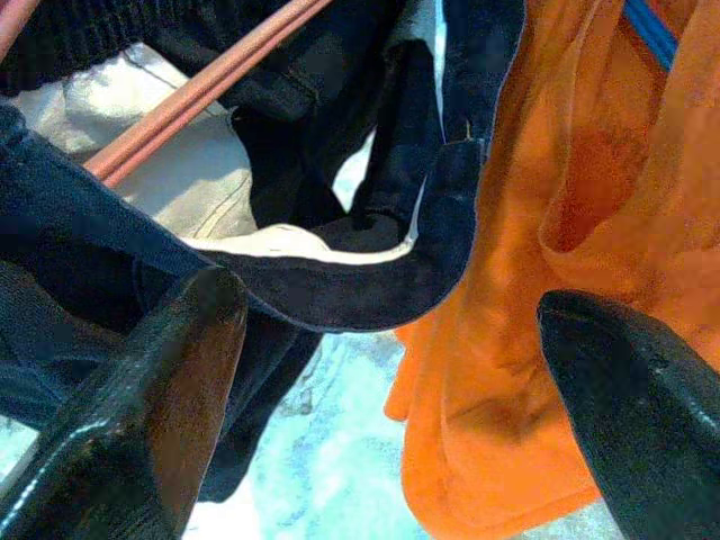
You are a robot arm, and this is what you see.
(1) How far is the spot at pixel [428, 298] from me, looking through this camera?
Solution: 7.5 in
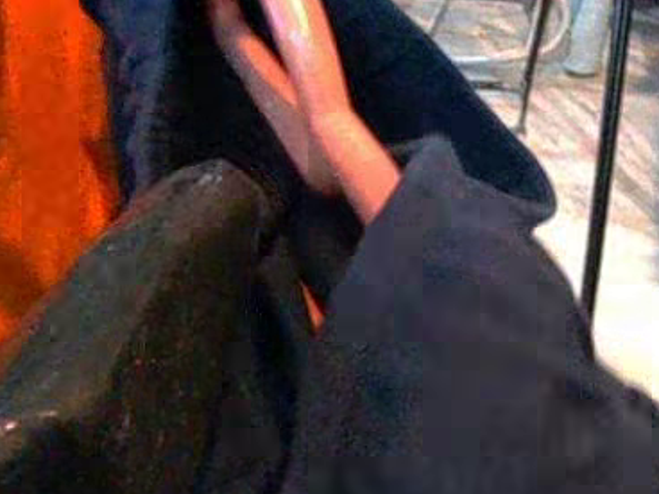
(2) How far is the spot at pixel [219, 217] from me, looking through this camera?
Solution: 3.5 in
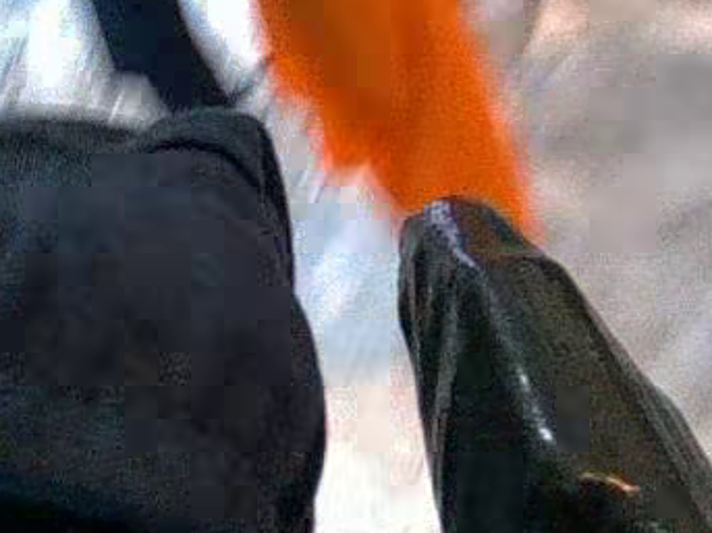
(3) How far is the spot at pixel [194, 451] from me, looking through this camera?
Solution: 3.1 in
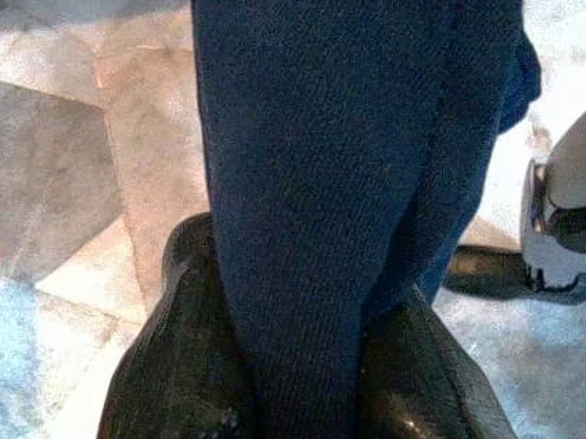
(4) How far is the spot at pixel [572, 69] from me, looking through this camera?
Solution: 31.9 in
